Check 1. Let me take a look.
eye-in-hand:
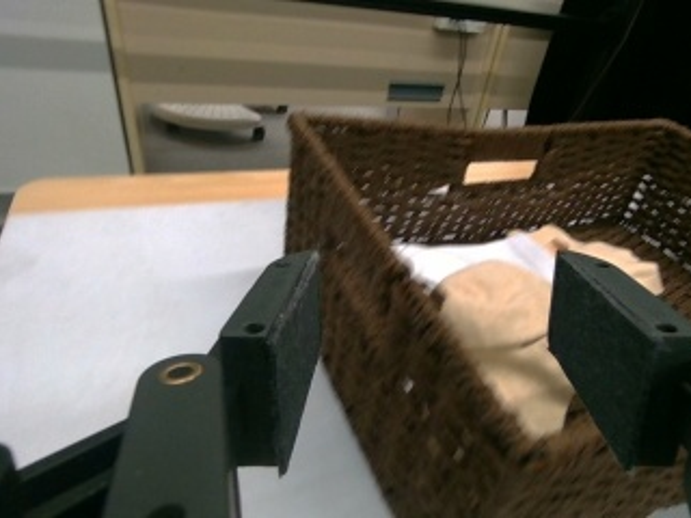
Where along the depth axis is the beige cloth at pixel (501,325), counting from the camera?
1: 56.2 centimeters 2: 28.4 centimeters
2: 28.4 centimeters
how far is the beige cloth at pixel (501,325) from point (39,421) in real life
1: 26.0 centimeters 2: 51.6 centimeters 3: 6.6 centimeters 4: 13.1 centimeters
1: 26.0 centimeters
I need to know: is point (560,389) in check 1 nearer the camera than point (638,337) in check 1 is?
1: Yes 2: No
2: No
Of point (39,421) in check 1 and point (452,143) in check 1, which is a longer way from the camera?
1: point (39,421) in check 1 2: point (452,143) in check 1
2: point (452,143) in check 1
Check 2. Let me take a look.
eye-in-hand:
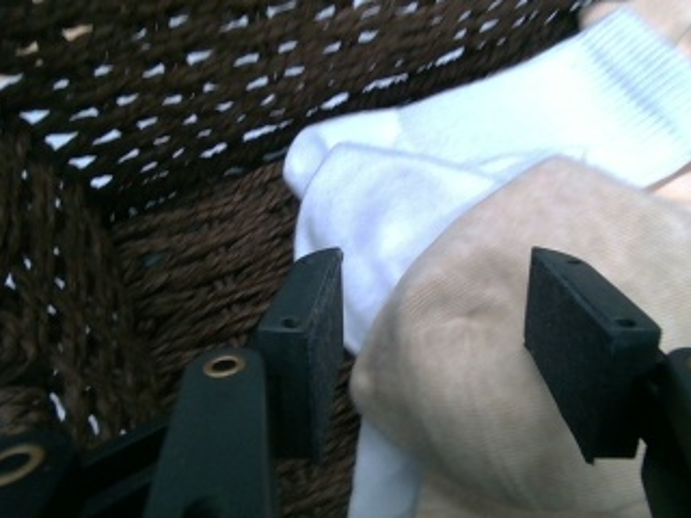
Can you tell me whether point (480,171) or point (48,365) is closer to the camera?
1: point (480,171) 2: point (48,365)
2: point (48,365)
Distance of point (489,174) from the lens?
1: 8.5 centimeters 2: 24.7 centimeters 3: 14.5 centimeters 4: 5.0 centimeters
3: 14.5 centimeters
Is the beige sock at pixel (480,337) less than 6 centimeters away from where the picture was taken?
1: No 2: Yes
1: No
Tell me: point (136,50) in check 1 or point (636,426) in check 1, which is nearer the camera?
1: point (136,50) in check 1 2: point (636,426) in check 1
2: point (636,426) in check 1
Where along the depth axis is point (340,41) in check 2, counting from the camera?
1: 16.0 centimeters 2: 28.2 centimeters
1: 16.0 centimeters
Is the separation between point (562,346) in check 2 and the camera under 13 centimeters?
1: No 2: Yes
2: Yes
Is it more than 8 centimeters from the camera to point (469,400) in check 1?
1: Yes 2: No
1: Yes
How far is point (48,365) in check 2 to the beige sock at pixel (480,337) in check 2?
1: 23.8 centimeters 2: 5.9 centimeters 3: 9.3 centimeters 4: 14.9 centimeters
3: 9.3 centimeters
